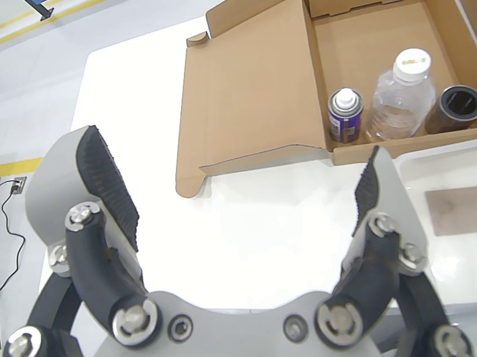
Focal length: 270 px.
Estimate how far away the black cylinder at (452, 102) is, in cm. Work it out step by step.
Real size ≈ 5.7 cm
Edge pixels: (450, 86), (457, 130)
Size in the image = √((457 − 450)² + (130 − 86)²) = 45 px
Distance = focal length × real size / size in the image = 270 × 5.7 / 45 = 34.2 cm
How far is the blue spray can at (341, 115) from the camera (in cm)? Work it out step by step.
Real size ≈ 4.2 cm
Edge pixels: (328, 115), (361, 115)
Size in the image = 361 − 328 = 33 px
Distance = focal length × real size / size in the image = 270 × 4.2 / 33 = 34.4 cm
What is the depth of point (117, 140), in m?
0.575
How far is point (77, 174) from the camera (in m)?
0.089
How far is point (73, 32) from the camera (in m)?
2.295
